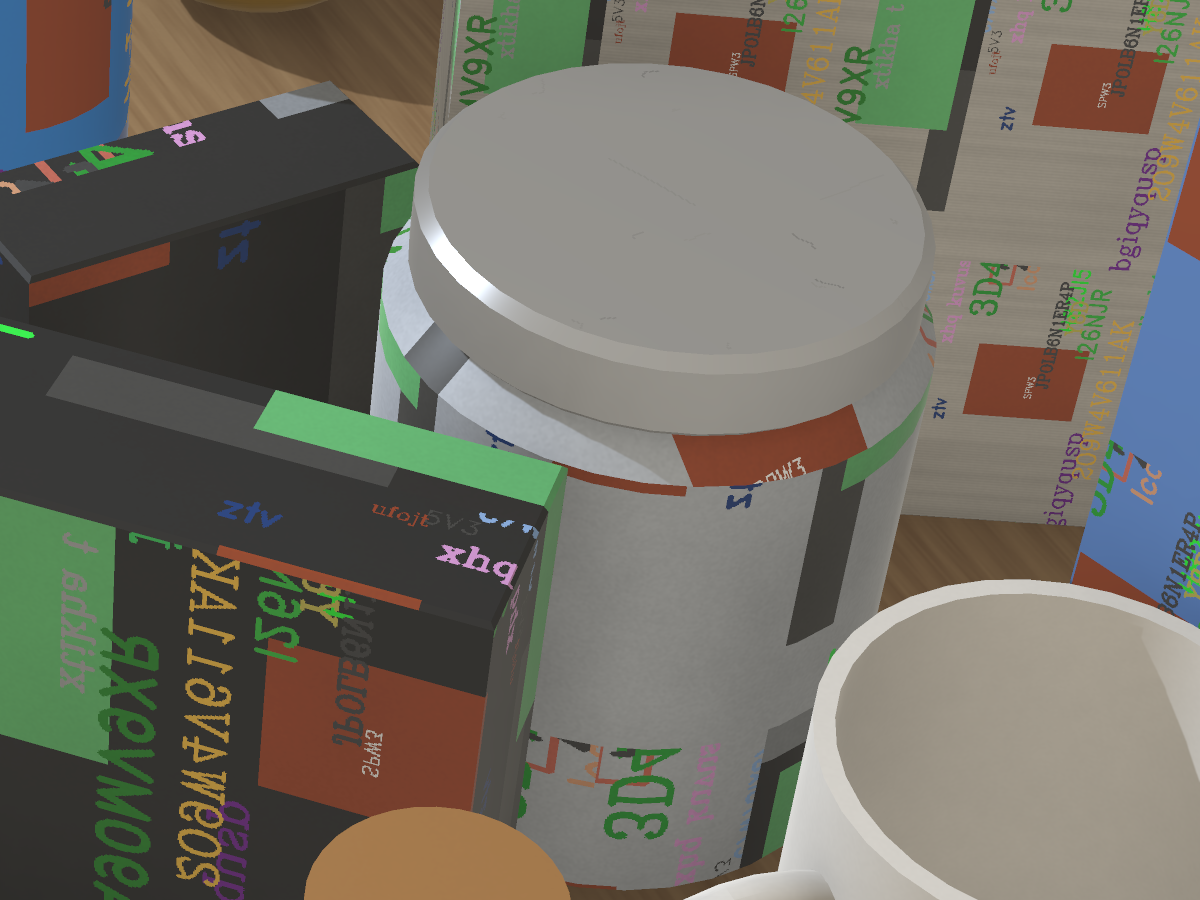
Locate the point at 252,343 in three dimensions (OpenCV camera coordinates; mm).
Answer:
(-58, -18, 545)

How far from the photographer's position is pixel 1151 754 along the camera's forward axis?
0.468 m

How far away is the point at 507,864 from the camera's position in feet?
1.212

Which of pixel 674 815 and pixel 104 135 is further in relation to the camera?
pixel 104 135

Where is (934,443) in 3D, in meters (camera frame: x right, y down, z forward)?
(0.062, -0.001, 0.604)

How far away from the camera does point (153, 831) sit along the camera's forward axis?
1.582 ft

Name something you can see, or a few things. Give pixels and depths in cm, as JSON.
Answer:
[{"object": "jar", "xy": [684, 423], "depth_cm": 46.8}]

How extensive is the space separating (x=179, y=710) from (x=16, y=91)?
160mm

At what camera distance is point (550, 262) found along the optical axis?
0.475 metres

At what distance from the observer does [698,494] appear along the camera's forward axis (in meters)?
0.472

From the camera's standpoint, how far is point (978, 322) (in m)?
0.587

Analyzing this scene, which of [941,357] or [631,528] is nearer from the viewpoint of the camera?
[631,528]

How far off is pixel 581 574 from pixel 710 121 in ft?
0.253

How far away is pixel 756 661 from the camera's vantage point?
1.636ft

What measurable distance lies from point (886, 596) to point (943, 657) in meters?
0.136

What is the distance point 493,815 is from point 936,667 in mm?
72

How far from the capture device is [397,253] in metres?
0.504
